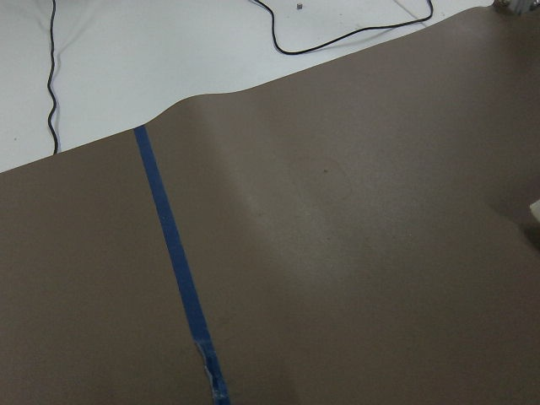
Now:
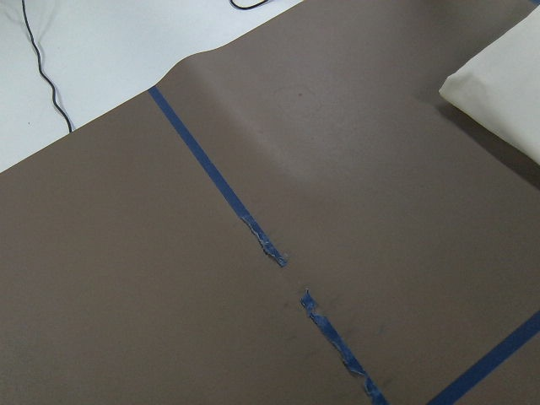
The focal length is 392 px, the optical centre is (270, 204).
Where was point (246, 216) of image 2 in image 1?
[205, 341]
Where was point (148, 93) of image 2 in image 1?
[134, 132]
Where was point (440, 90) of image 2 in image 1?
[533, 206]
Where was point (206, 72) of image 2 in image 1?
[210, 120]
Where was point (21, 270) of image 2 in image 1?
out of view
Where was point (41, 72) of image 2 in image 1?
[49, 86]
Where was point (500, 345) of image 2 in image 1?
out of view
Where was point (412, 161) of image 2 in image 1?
[474, 308]
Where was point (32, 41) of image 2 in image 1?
[51, 52]
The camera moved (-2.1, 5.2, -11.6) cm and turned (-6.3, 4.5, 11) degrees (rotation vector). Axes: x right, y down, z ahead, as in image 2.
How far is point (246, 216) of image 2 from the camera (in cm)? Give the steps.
Match in image 1: (205, 341)
Lens distortion: small
With the camera's turn undone = (205, 341) rotated by (6.3, -4.5, -11) degrees = (199, 308)
Shift in y = 308 - 216 = 92 px
Pixels from centre = 308 - 204 = 104 px
Depth = (focal length * move down - pixels from centre * move ahead) / shift = (392 * 5.2 - 104 * (-11.6)) / 92 = (2038.4 - (-1206.4)) / 92 = 3244.8 / 92 = 35.3 cm
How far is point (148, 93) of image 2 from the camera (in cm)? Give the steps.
Match in image 1: (134, 132)
Lens distortion: small
With the camera's turn undone = (134, 132) rotated by (6.3, -4.5, -11) degrees = (79, 116)
Shift in x = 79 - 148 = -69 px
Pixels from centre = 79 - 270 = -191 px
Depth = (focal length * move right - pixels from centre * move ahead) / shift = (392 * (-2.1) - (-191) * (-11.6)) / (-69) = (-823.2 - 2215.6) / (-69) = -3038.8 / (-69) = 44.0 cm
